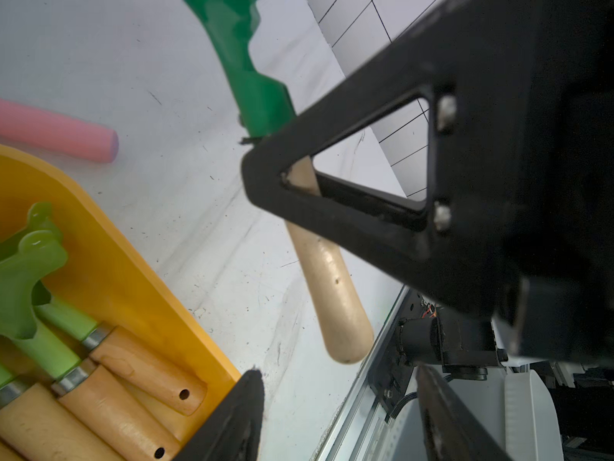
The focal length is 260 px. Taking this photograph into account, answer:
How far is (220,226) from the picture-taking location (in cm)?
27.3

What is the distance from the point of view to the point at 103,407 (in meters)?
0.16

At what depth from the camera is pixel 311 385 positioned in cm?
29.7

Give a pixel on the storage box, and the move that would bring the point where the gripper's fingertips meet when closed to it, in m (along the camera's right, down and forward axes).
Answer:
[113,255], offset (-0.125, -0.036, 0.072)

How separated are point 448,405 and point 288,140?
8.2 centimetres

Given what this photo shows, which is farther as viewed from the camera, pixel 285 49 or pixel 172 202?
pixel 285 49

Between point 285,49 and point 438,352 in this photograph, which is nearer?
point 438,352

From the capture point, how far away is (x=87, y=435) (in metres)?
0.16

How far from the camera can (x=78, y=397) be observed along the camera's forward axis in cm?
15.9

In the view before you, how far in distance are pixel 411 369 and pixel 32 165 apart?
0.45m

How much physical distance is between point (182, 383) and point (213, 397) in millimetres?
29

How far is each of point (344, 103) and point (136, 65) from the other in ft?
0.94

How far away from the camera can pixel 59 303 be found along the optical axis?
170mm

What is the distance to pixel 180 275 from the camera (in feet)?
0.78

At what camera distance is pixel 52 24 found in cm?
22.7

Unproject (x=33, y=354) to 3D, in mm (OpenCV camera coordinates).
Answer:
(-149, 64, 156)

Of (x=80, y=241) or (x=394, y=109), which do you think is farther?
(x=80, y=241)

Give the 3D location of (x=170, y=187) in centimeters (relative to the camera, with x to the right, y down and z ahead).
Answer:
(-12.5, -3.8, 25.2)
